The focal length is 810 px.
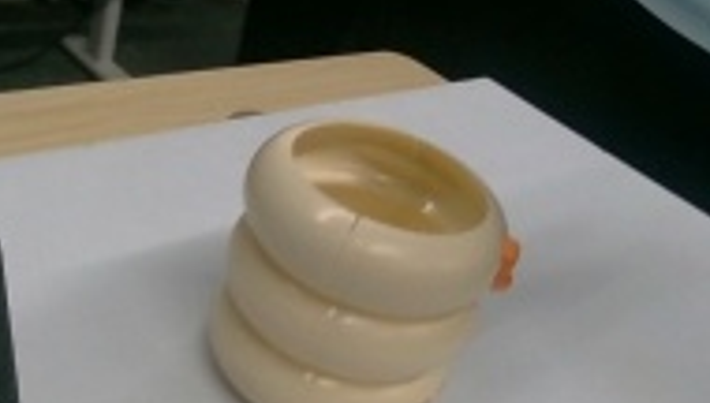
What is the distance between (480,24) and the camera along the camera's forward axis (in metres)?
1.55

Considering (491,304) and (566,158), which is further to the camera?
(566,158)

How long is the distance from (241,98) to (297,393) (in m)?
0.33

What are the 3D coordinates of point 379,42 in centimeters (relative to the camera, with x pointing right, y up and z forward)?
(4.7, 31.6, 162.5)

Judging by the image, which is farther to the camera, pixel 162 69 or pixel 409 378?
pixel 162 69

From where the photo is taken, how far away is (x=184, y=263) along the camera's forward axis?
15.05 inches

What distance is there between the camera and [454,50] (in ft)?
5.28

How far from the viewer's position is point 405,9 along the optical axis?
62.77 inches

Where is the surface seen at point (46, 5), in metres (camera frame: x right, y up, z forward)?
(-0.814, 0.517, 2.127)

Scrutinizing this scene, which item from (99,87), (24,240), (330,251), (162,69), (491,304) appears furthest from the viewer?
(162,69)

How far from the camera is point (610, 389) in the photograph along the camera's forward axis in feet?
1.32

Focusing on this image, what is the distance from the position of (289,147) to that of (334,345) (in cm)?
7.5

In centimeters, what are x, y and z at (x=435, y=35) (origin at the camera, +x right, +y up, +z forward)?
(16.0, 33.3, 163.8)

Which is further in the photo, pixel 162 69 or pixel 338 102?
pixel 162 69

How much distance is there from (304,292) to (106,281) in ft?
0.38

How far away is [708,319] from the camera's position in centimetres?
48.9

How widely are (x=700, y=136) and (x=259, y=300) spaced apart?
45.89 inches

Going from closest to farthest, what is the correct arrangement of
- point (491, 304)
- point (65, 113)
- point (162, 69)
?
point (491, 304) → point (65, 113) → point (162, 69)

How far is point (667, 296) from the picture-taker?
0.50 meters

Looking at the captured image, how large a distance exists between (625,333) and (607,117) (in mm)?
1018

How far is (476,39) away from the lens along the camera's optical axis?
5.139 ft

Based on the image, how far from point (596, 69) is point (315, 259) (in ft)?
4.03

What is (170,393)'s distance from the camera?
314 millimetres
